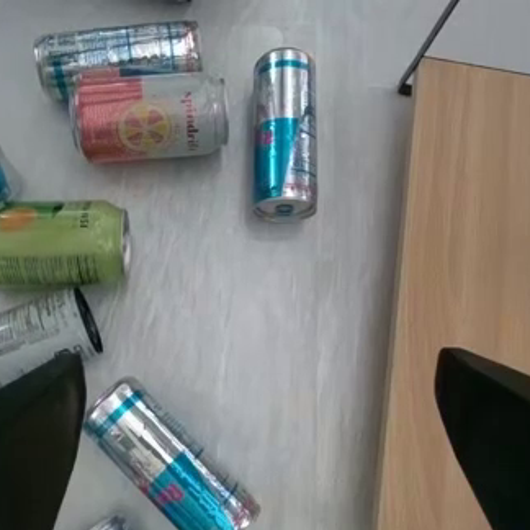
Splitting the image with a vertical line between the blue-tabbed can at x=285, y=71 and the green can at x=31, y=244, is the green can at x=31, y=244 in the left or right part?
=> left
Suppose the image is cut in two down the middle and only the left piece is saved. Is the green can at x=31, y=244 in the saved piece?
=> yes
